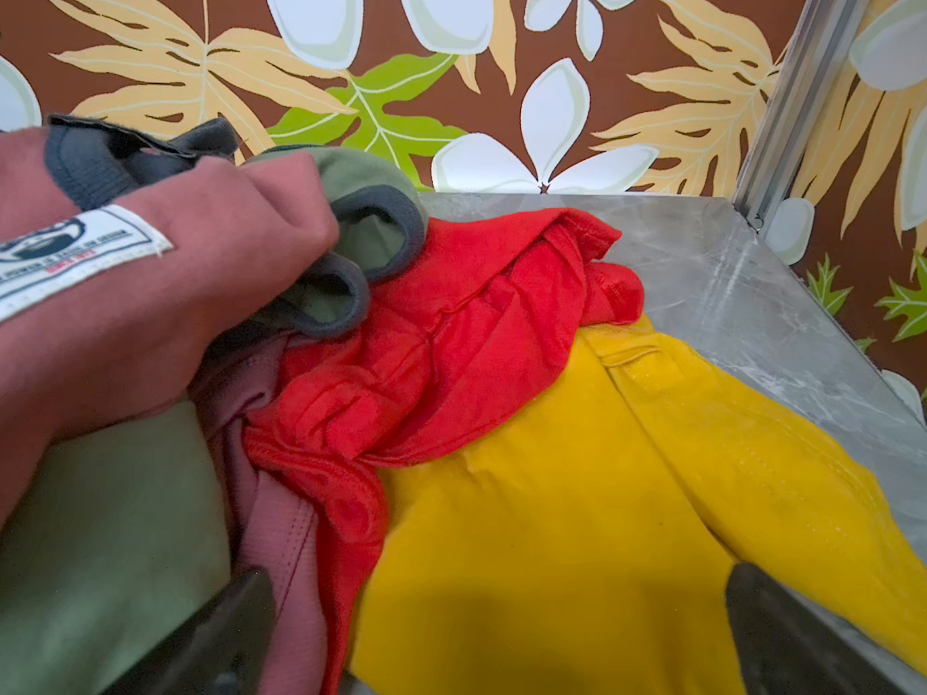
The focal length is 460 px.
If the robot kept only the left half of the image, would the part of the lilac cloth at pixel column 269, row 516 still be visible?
yes
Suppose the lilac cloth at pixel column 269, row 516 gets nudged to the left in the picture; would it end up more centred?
no
